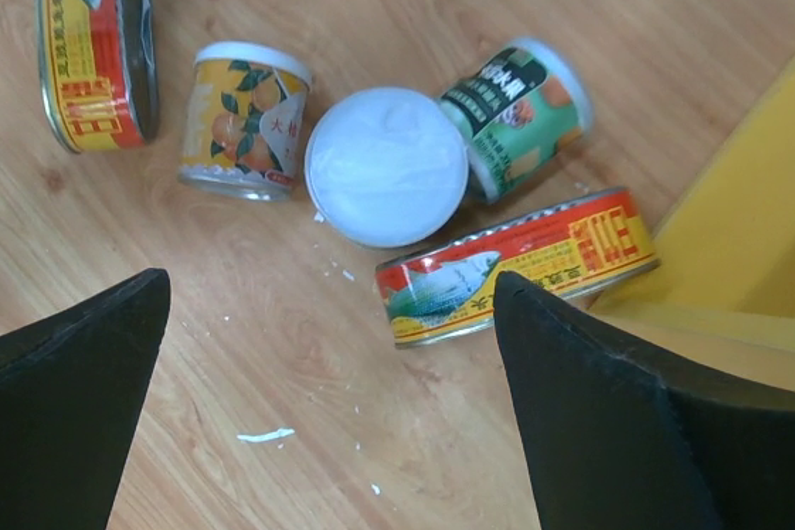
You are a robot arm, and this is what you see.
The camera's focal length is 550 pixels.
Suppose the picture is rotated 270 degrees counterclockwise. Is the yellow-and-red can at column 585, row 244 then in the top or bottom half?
bottom
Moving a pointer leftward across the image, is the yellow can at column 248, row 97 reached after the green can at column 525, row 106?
yes
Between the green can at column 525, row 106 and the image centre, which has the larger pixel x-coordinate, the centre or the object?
the object
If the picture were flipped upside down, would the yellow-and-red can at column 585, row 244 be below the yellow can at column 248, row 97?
no
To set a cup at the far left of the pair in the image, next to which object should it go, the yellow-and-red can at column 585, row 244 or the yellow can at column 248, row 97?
the yellow can
